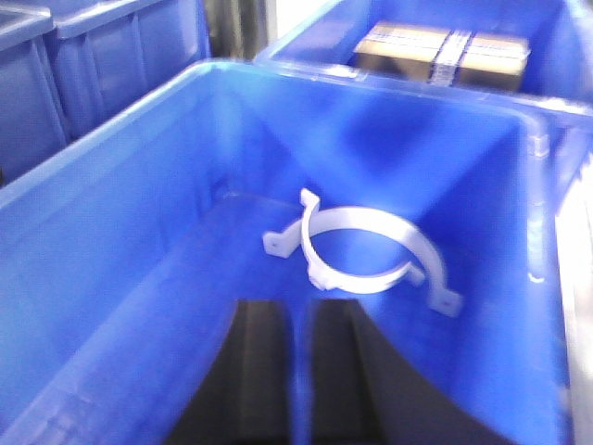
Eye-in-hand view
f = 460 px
What is the depth value of point <279, 372>? Roughly is fine. Answer in a sentence.
Point <279, 372> is at a depth of 9 centimetres.
what is distance of the blue bin located at <112, 279> to the camera
Roughly is fine. Answer in a sentence.
Judging by eye, the blue bin located at <112, 279> is 39 centimetres from the camera.
